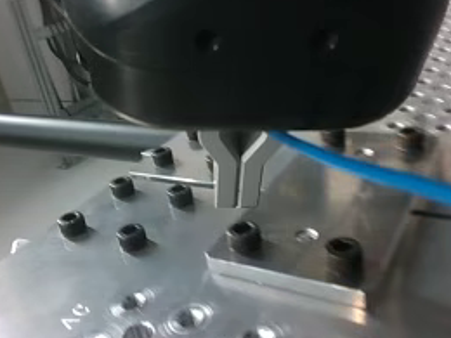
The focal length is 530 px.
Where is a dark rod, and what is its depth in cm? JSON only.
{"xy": [110, 141], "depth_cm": 37.9}
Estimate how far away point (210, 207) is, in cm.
19.7
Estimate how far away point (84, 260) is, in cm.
17.9
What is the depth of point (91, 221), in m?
0.204
